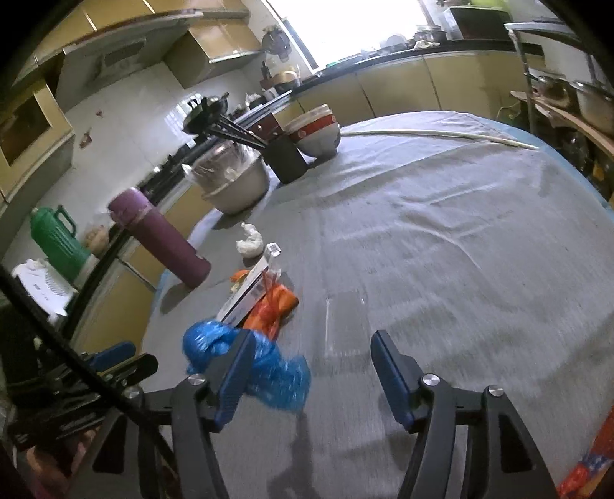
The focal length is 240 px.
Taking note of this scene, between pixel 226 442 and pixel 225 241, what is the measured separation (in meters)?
0.38

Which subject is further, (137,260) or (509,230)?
(137,260)

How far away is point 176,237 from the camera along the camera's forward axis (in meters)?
0.36

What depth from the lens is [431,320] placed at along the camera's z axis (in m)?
0.18

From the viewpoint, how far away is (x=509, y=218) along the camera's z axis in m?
0.19

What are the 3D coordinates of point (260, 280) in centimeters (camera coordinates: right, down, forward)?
(-5.5, 1.0, 25.1)

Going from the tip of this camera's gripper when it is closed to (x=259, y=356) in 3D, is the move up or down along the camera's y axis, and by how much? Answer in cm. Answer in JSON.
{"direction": "down", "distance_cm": 3.5}

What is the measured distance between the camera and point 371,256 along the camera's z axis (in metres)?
0.25

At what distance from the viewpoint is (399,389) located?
0.08 metres

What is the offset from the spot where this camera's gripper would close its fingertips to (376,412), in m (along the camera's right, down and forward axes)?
(0.048, 0.071, 0.021)

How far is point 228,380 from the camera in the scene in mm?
81

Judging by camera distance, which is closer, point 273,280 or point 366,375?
point 366,375

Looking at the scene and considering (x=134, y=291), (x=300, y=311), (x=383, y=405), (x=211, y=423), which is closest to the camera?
(x=211, y=423)

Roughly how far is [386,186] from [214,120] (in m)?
1.15

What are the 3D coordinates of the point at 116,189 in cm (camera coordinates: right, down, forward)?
(-98.6, -41.0, 84.3)

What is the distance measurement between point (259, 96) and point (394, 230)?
1793 mm

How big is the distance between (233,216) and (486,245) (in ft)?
1.70

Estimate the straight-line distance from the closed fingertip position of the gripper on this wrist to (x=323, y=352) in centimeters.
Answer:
8.7

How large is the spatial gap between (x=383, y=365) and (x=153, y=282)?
2.256ft

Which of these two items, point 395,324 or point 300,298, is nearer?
point 395,324

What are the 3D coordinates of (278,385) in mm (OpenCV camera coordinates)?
(-28, 100, 187)

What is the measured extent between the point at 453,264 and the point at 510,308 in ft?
0.24

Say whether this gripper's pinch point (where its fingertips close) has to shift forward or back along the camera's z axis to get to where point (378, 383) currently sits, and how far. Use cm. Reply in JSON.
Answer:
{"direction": "forward", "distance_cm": 3.6}

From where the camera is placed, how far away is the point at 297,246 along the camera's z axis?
1.080 ft

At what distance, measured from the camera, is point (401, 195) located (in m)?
0.29

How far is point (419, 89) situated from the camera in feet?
3.14

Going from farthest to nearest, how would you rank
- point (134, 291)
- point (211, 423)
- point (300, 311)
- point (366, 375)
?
point (134, 291) > point (300, 311) > point (366, 375) > point (211, 423)
